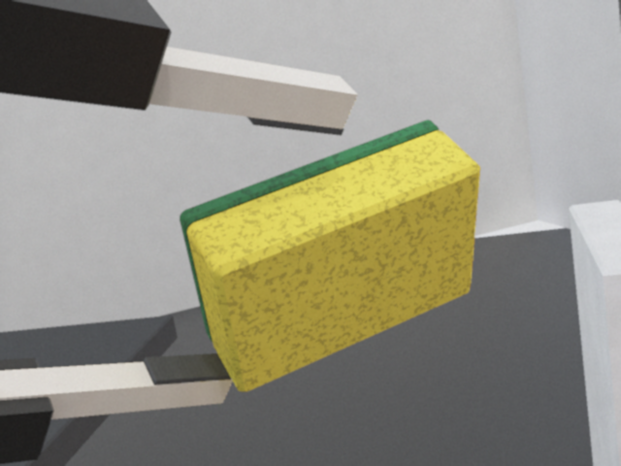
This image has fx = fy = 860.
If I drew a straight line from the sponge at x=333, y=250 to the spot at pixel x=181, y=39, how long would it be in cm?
358.6 centimeters
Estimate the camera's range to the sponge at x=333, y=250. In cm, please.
25.8 centimeters
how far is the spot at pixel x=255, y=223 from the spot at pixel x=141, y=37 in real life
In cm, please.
7.8 centimeters
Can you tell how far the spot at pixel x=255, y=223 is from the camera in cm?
25.5 centimeters
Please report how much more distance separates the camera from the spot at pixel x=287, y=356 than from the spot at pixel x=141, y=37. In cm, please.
8.8 centimeters
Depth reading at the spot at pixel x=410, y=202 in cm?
26.1 centimeters
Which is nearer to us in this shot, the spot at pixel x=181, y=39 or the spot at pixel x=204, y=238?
The spot at pixel x=204, y=238
